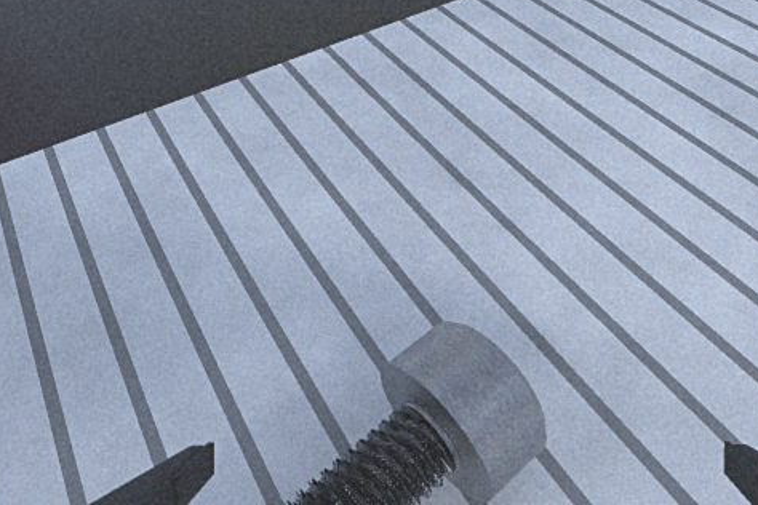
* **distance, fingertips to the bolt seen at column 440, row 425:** 1.0 inches
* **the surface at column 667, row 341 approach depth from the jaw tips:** 2.7 inches
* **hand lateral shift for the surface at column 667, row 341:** Right 2.2 inches
